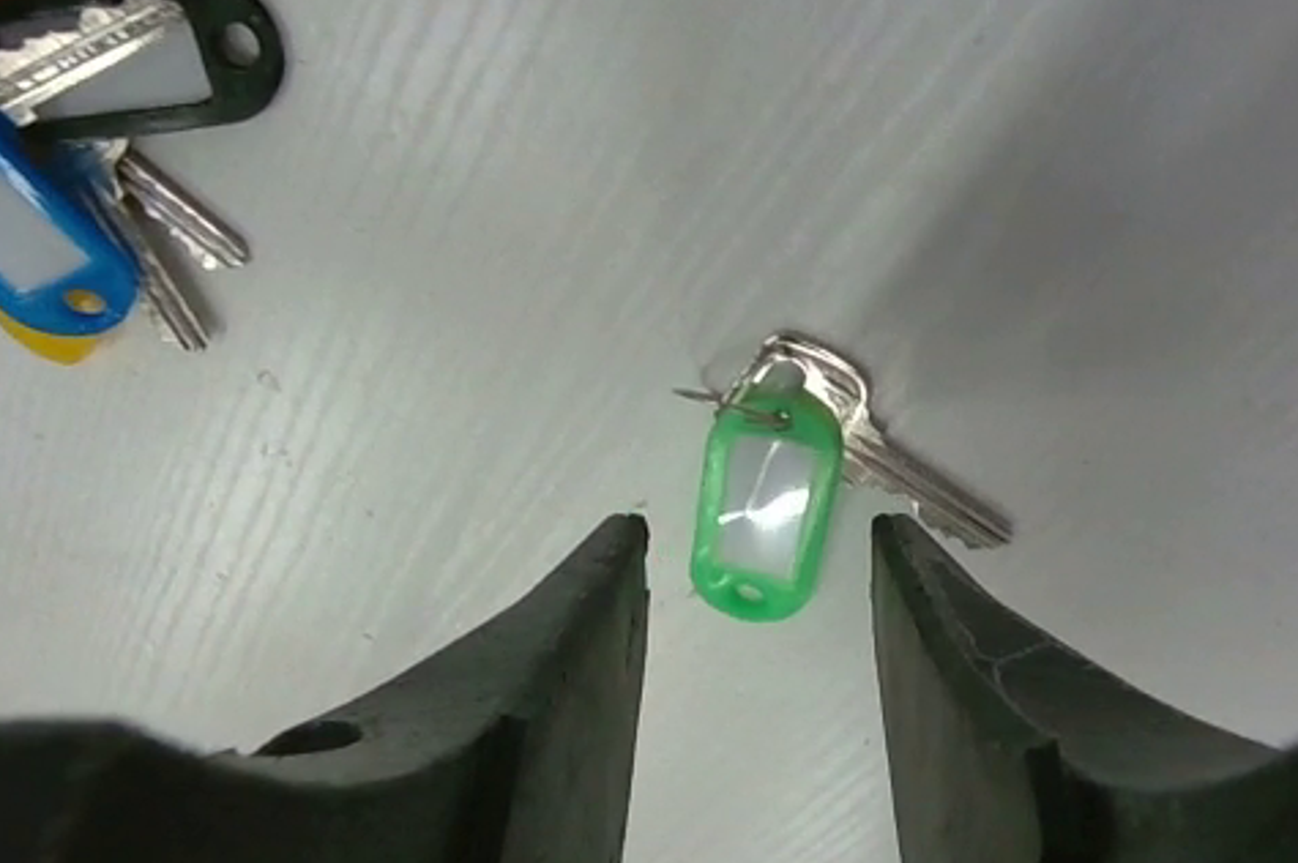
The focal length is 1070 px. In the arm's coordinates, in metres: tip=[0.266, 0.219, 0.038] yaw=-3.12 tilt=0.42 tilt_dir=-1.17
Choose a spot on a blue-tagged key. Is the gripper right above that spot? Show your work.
Blue-tagged key: at (12, 225)
Where the gripper would land: (784, 449)
Offset right in the picture ≈ -0.119 m
Offset up in the picture ≈ 0.034 m
Picture right, in the arm's axes = (cos(yaw), sin(yaw)) = (cos(-3.12), sin(-3.12)) = (-1.000, -0.022)
Picture up, in the arm's axes = (-sin(yaw), cos(yaw)) = (0.022, -1.000)
Move = offset right · picture right + offset up · picture up = -0.119 · (-1.000, -0.022) + 0.034 · (0.022, -1.000) = (0.120, -0.031) m
New position = tip + move = (0.266, 0.219) + (0.120, -0.031) = (0.386, 0.188) m
Distance to move = √(0.120² + (-0.031)²) = 0.124 m
Lined up (within 0.02 m)? 0.124 ≥ 0.02, so no
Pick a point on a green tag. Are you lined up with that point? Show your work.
Green tag: at (769, 476)
Where the gripper would land: (784, 449)
Offset right in the picture ≈ -0.002 m
Offset up in the picture ≈ -0.006 m
Picture right, in the arm's axes = (cos(yaw), sin(yaw)) = (cos(-3.12), sin(-3.12)) = (-1.000, -0.022)
Picture up, in the arm's axes = (-sin(yaw), cos(yaw)) = (0.022, -1.000)
Move = offset right · picture right + offset up · picture up = -0.002 · (-1.000, -0.022) + (-0.006) · (0.022, -1.000) = (0.002, 0.006) m
New position = tip + move = (0.266, 0.219) + (0.002, 0.006) = (0.268, 0.225) m
Distance to move = √(0.002² + 0.006²) = 0.006 m
Lined up (within 0.02 m)? 0.006 < 0.02, so yes
